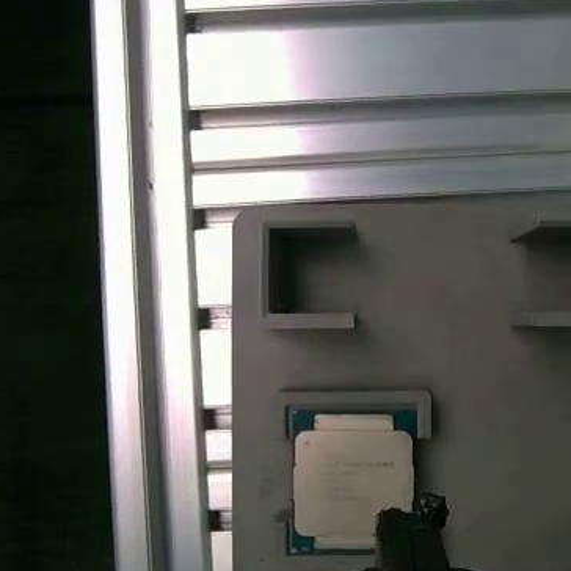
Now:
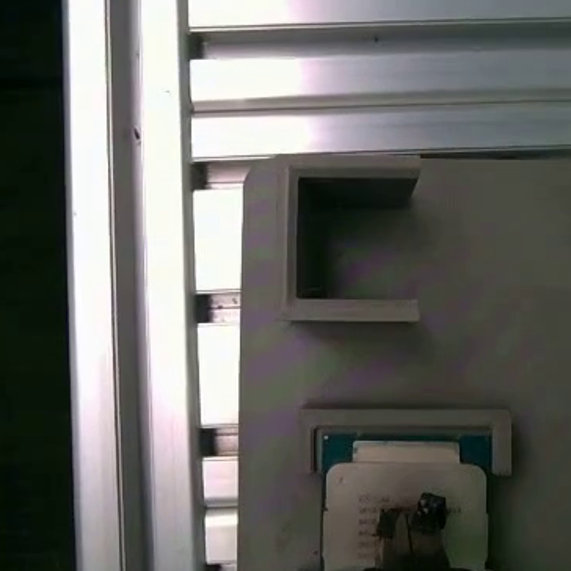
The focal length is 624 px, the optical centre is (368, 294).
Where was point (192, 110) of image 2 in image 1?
[192, 169]
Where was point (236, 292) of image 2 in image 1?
[228, 306]
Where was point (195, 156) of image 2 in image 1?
[196, 203]
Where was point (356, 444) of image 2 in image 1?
[317, 417]
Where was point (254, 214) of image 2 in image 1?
[241, 247]
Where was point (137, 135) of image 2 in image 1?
[150, 186]
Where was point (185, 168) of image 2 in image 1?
[189, 213]
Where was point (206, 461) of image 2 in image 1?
[208, 433]
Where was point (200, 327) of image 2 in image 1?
[201, 332]
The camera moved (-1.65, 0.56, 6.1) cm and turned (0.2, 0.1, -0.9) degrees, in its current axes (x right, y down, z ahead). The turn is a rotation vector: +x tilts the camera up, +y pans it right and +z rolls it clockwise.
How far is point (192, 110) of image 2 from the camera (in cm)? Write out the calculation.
In image 1: (192, 169)
Lens distortion: small
With the camera's turn undone = (192, 169) rotated by (-0.2, -0.1, 0.9) degrees = (193, 168)
Shift in y = 168 - 110 = 58 px
Pixels from centre = 168 - 294 = -126 px
Depth = (focal length × move down - pixels from centre × move ahead) / shift = (624 × 0.56 - (-126) × 6.1) / 58 = (349.44 - (-768.6)) / 58 = 1118.04 / 58 = 19.3 cm
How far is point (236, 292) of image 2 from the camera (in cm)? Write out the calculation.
In image 1: (228, 306)
Lens distortion: small
With the camera's turn undone = (228, 306) rotated by (-0.2, -0.1, 0.9) degrees = (227, 306)
Shift in y = 306 - 292 = 14 px
Pixels from centre = 306 - 294 = 12 px
Depth = (focal length × move down - pixels from centre × move ahead) / shift = (624 × 0.56 - 12 × 6.1) / 14 = (349.44 - 73.2) / 14 = 276.24 / 14 = 19.7 cm
